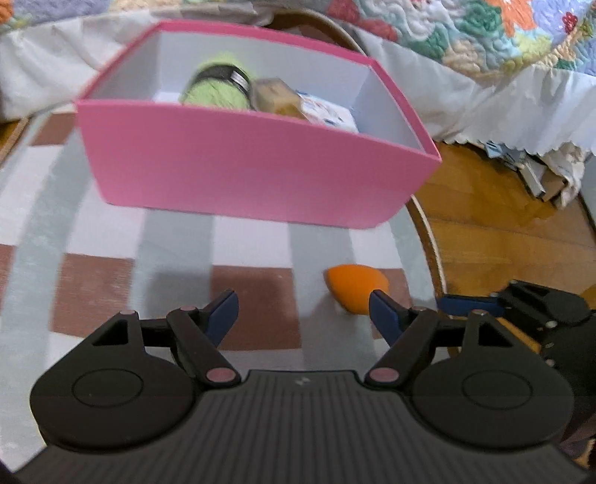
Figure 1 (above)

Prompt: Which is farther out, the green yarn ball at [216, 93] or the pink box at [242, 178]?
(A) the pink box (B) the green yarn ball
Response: B

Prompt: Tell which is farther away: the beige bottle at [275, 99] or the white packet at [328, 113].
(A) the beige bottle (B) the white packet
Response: B

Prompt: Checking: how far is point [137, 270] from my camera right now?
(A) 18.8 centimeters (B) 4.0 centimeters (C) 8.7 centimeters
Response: A

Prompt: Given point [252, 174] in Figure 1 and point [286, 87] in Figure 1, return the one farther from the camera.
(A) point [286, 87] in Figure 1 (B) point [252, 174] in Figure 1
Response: A

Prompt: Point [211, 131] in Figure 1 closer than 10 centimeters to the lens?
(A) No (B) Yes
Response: A

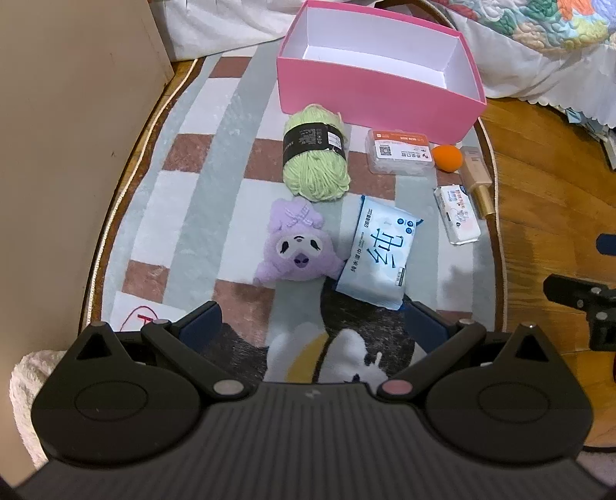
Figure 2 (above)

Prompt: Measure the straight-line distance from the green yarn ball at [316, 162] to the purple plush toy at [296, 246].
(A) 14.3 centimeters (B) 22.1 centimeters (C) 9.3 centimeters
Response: C

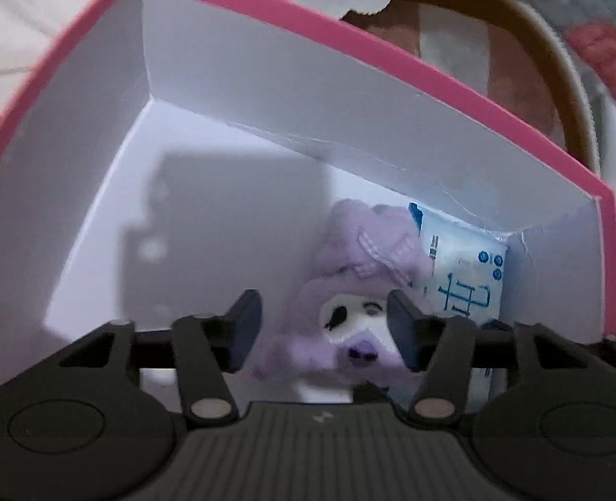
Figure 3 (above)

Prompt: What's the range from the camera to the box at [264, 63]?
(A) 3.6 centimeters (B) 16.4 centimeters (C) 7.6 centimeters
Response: B

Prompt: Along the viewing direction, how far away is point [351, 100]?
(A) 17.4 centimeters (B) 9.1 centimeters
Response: A

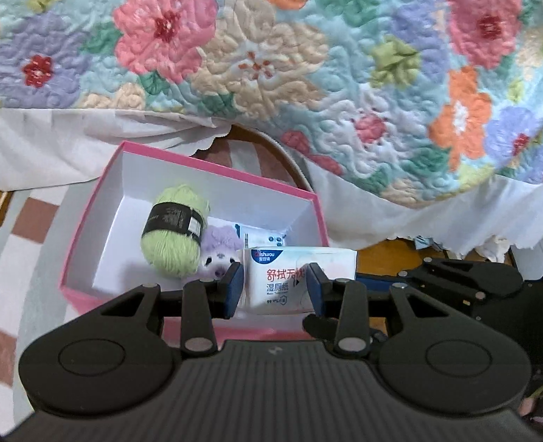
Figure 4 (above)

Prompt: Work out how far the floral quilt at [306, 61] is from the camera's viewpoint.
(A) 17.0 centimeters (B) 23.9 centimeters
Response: B

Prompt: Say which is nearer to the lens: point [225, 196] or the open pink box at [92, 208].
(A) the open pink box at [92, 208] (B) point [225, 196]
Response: A

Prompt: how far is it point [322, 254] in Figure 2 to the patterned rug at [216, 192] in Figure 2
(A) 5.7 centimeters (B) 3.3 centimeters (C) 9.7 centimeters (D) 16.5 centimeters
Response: D

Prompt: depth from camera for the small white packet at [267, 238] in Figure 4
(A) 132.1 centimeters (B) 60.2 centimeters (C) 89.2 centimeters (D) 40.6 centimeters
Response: D

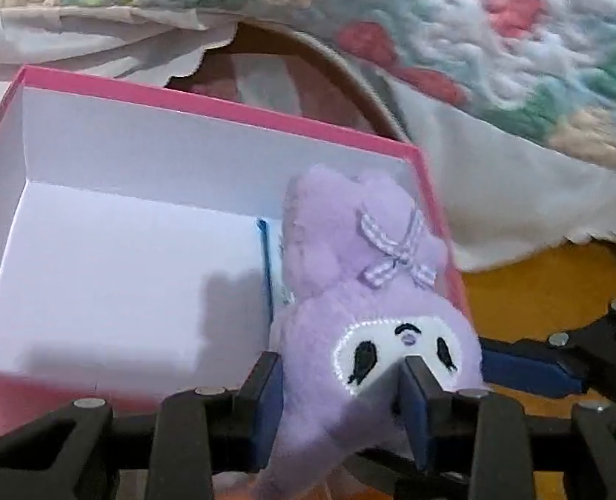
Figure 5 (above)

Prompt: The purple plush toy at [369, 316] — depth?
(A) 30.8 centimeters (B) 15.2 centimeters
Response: B

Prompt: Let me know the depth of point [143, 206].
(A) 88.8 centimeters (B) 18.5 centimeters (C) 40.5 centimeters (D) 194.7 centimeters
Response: C

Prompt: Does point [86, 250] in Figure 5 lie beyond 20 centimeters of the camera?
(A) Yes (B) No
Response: A

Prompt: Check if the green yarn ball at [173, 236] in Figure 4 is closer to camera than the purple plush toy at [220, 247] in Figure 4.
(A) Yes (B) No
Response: A

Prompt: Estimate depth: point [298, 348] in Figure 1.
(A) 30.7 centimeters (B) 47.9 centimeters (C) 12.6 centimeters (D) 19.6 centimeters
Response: D

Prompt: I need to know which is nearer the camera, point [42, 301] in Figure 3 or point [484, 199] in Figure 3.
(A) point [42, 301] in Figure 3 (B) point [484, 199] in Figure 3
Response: A

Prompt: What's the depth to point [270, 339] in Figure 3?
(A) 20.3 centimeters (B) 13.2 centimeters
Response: A

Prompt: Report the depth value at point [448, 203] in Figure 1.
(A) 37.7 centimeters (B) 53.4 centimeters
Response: A

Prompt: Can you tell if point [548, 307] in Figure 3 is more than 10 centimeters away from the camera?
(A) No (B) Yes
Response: B

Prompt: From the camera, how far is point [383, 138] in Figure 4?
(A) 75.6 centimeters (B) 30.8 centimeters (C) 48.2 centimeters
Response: B

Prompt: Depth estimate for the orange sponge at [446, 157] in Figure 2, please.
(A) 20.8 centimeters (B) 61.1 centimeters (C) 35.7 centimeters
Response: C

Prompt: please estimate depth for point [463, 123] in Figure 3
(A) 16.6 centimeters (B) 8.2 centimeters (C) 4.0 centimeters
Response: A

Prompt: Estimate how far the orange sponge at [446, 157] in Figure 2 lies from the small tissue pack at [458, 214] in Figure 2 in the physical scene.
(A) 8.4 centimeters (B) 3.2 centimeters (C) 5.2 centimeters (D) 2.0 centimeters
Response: A

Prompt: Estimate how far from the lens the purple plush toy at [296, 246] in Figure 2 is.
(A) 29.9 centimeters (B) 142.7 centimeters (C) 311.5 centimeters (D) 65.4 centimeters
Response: A

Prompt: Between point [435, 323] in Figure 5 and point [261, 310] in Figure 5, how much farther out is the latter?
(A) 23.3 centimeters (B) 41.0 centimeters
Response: A

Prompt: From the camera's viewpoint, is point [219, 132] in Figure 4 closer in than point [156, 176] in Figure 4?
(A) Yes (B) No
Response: B

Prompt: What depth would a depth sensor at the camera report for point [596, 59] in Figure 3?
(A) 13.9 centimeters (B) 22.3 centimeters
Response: A

